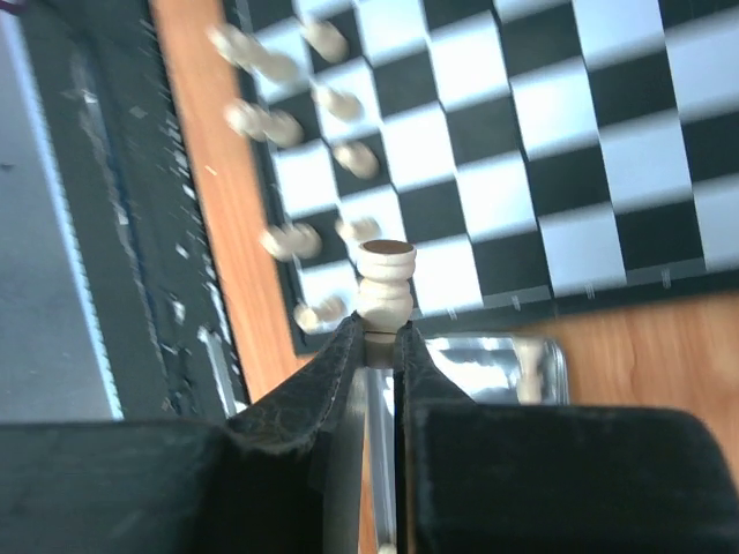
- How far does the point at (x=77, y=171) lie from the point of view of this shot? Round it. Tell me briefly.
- I'd estimate 39cm.
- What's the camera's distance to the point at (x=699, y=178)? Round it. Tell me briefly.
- The depth is 22cm.
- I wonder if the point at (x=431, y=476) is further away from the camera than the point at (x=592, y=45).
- nope
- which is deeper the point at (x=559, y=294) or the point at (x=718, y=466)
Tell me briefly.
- My answer is the point at (x=559, y=294).
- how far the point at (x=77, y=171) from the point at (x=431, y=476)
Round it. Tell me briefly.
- Somewhere around 43cm.
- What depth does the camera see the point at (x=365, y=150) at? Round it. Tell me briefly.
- It's roughly 27cm from the lens.
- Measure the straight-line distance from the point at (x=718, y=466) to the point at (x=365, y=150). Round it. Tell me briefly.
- Somewhere around 26cm.
